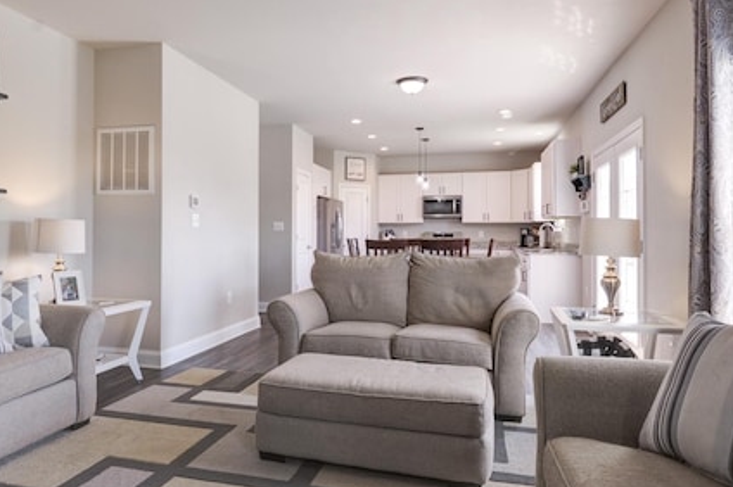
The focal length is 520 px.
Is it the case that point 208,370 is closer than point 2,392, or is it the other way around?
point 2,392

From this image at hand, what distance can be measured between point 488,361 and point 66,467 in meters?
2.21

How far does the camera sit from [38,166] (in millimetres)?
3683

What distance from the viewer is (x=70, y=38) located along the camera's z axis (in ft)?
13.0

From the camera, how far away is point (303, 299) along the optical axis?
137 inches

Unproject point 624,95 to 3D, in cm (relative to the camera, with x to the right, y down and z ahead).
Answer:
(208, -120, 440)

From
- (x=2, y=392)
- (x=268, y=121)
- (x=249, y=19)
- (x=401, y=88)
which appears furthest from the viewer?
(x=268, y=121)

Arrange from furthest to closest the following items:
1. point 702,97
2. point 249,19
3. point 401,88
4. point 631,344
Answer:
point 401,88
point 631,344
point 249,19
point 702,97

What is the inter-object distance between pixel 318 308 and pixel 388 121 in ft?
13.2

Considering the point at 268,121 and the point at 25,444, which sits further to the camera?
the point at 268,121

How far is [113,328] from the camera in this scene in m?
4.15

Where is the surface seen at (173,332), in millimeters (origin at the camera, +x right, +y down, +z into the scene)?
(-1613, 741, 4228)

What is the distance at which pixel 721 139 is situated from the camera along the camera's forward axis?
262 centimetres

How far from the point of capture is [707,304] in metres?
2.65

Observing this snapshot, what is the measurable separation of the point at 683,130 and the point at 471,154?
656 centimetres

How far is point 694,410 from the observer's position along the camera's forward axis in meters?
1.38

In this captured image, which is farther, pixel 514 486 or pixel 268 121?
pixel 268 121

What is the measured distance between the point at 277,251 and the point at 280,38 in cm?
350

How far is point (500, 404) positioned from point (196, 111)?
3.49 metres

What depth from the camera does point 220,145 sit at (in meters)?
5.03

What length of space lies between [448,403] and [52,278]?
298 cm

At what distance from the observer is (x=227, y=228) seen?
17.1 feet

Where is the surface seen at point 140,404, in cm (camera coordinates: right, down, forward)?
(-142, 101, 316)
